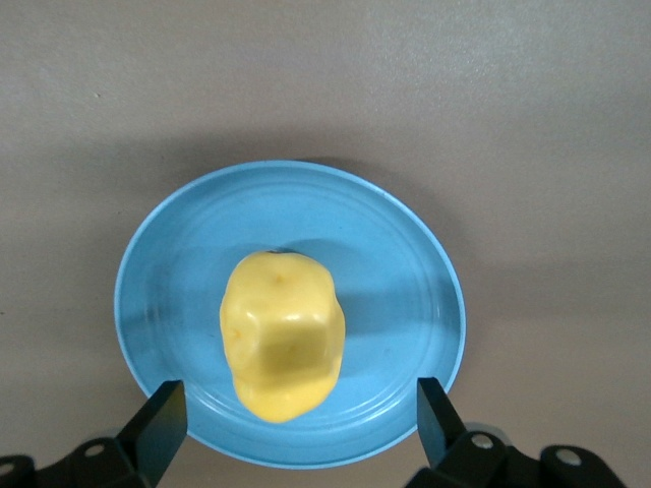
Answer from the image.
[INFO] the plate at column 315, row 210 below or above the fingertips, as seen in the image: Above.
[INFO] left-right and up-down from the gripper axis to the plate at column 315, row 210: Right: 0.2 in, then up: 2.8 in.
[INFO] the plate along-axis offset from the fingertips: 2.5 in.
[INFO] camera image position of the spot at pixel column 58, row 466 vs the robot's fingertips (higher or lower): Lower.
